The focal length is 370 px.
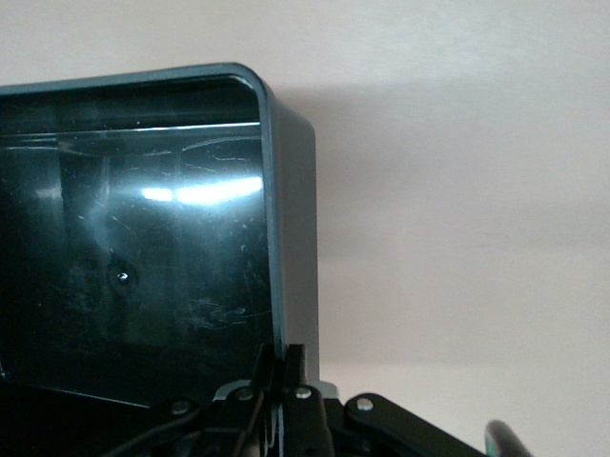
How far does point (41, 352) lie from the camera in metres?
0.303

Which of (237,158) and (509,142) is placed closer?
(237,158)

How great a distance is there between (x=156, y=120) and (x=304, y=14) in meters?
0.126

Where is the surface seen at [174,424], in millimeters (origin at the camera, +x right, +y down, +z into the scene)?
(-37, 55, 103)

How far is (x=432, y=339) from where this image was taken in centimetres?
33.9

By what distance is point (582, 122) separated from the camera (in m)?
0.262

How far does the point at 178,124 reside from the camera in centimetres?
22.3

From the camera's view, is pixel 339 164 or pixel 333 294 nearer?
pixel 339 164

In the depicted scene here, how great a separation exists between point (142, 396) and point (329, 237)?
196 millimetres

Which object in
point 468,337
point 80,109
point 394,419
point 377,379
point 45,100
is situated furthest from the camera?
point 377,379

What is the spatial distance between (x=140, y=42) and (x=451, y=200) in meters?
0.263

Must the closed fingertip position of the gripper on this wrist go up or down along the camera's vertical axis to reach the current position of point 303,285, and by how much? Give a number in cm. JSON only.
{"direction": "up", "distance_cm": 3.2}

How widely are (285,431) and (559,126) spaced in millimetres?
284

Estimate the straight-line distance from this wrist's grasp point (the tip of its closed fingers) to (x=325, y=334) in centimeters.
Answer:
19.0

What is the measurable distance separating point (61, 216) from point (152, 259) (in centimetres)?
7.9

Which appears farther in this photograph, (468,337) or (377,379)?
(377,379)

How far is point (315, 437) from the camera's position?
0.089 metres

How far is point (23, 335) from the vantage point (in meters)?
0.302

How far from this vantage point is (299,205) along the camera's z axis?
0.174 metres

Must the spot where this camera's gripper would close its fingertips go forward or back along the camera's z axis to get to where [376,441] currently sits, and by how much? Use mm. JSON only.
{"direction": "back", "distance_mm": 65}

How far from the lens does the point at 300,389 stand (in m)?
0.119

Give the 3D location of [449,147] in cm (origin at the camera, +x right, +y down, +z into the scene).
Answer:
(10.7, -6.2, 27.6)

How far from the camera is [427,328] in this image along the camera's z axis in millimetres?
335

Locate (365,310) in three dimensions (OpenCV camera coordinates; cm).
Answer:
(5.3, 7.3, 33.4)

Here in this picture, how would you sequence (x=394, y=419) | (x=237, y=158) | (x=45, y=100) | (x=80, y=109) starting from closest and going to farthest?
(x=394, y=419) < (x=45, y=100) < (x=80, y=109) < (x=237, y=158)

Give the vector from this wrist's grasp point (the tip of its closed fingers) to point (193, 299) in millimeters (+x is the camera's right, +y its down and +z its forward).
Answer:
(-70, -10, 98)

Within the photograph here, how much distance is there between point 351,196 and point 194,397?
195mm
